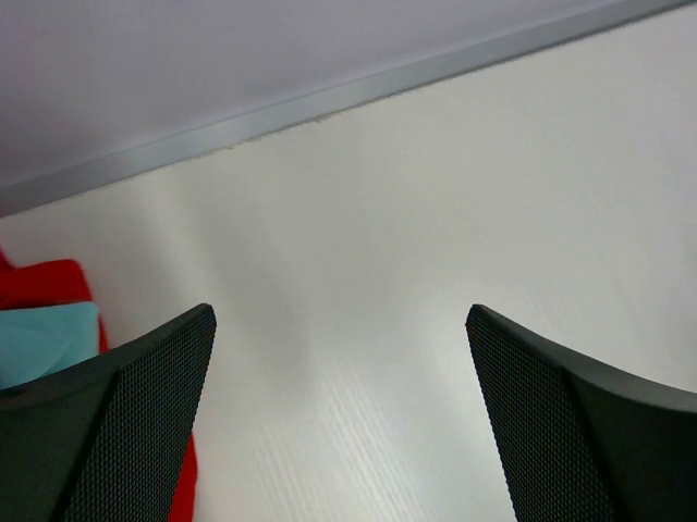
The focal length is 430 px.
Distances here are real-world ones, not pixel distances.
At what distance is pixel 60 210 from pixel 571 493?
1.070 ft

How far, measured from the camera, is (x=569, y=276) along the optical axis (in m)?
0.369

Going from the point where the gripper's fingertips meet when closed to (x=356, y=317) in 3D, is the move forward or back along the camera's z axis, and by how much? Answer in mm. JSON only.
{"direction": "forward", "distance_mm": 171}

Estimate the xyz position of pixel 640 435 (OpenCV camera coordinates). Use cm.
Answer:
(4.4, 2.6, 6.4)

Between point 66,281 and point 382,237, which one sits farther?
point 382,237

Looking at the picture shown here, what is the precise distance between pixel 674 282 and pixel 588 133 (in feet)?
0.527

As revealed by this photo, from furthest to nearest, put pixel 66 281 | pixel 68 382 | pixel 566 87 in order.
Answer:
pixel 566 87
pixel 66 281
pixel 68 382

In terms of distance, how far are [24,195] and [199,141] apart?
0.122 metres

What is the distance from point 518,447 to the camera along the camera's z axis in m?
0.109

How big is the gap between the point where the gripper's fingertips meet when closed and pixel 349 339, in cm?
17.0

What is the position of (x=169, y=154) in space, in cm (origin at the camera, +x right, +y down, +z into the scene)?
(-13.4, -8.1, 31.6)

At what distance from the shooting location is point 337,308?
0.318 meters

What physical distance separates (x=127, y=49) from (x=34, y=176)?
0.428 feet

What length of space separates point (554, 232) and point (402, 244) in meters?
0.143

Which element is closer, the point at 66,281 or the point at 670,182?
the point at 66,281

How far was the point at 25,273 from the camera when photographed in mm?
240

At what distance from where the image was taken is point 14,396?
73mm

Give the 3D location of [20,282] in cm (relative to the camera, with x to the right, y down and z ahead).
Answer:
(-18.2, 1.0, 23.4)

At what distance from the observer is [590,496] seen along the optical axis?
0.255 feet

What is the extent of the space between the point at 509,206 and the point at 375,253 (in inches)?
5.14

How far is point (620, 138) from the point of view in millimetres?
412

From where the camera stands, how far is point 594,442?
0.076 m

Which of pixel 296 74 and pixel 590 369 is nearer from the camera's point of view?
pixel 590 369

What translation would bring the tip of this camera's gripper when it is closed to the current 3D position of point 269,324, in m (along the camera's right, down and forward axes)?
(-0.054, 0.025, 0.156)

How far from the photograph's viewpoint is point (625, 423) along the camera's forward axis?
0.222 feet

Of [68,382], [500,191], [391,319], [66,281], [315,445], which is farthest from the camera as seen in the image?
[500,191]

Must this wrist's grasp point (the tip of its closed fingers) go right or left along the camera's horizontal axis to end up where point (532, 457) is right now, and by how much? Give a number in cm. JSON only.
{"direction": "right", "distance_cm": 4.7}
